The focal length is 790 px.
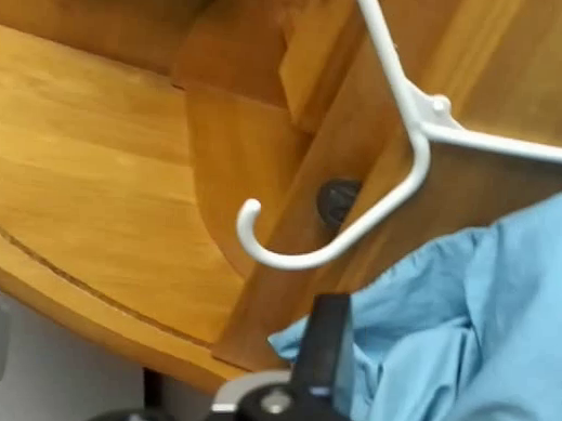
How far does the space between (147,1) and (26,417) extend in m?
0.92

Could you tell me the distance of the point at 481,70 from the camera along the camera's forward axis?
0.35 meters

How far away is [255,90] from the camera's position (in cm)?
80.2

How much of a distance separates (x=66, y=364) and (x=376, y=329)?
1246 mm

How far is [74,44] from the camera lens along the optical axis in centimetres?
77.3

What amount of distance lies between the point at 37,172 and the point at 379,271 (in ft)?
0.97

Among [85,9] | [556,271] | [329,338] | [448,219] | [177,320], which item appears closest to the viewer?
[329,338]

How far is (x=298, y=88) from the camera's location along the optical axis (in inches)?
23.08

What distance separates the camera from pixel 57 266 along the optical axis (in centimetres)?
53.7

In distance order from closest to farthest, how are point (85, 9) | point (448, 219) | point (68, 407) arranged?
1. point (448, 219)
2. point (85, 9)
3. point (68, 407)

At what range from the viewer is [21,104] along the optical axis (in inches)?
26.45

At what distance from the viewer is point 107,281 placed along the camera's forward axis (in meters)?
0.54

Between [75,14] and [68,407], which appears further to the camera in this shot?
[68,407]

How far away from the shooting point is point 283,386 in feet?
0.40

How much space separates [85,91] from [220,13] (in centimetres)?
14.0

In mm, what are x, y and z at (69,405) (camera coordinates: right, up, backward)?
(-363, -344, -1483)

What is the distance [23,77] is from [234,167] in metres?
0.18

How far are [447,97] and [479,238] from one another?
0.228 feet

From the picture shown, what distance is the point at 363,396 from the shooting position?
1.165 feet

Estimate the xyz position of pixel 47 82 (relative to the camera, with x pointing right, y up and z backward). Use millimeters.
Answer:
(-191, 107, -712)

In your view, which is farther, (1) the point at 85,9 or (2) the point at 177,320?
(1) the point at 85,9

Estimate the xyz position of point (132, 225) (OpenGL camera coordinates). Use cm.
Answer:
(-10.4, -1.1, -60.0)

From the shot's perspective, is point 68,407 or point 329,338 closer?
point 329,338
